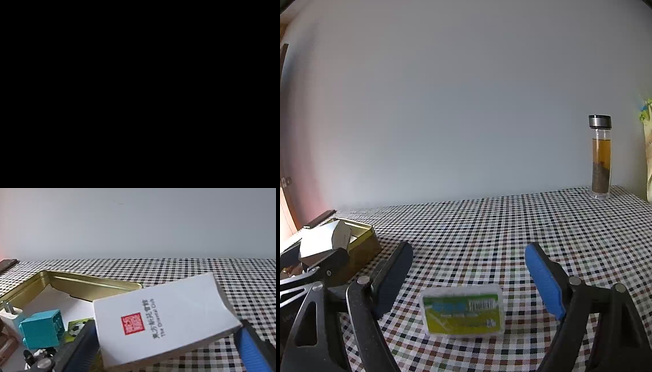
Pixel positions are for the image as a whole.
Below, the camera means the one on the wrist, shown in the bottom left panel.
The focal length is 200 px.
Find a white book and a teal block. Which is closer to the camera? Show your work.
White book: pixel (170, 324), depth ≈ 9.9 cm
Teal block: pixel (42, 329), depth ≈ 16.8 cm
Depths: 9.9 < 16.8
Closer to the camera: white book
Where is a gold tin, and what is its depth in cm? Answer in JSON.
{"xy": [94, 286], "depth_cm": 28.4}
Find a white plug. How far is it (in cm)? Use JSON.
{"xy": [11, 316], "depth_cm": 17.8}
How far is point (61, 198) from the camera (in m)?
0.45
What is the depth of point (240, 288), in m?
0.35
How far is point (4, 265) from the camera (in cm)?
43.5
